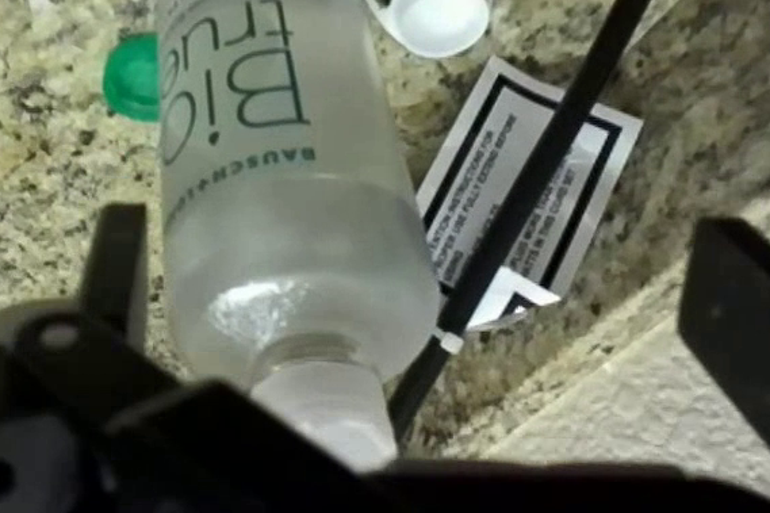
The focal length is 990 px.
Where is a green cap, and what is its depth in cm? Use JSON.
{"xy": [129, 72], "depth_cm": 32.7}
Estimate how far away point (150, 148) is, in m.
0.359
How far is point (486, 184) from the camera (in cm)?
30.4
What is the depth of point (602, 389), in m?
0.324
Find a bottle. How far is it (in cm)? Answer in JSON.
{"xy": [298, 268], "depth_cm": 19.7}
